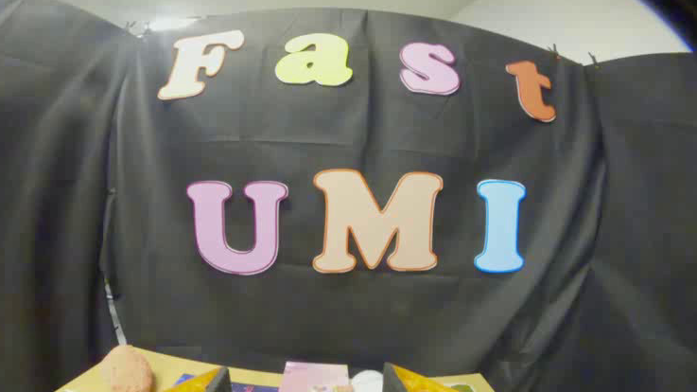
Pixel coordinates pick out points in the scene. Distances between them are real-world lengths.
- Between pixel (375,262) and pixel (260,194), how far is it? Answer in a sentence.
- Taking depth into account, pixel (260,194) and pixel (375,262) are 38.7 cm apart.
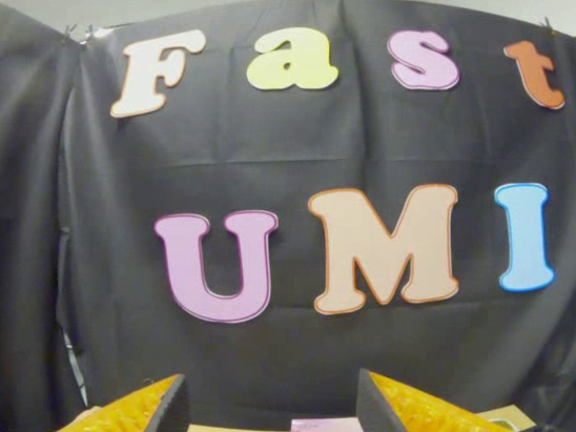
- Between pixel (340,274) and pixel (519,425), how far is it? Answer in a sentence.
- Taking depth into account, pixel (519,425) and pixel (340,274) are 61.6 cm apart.
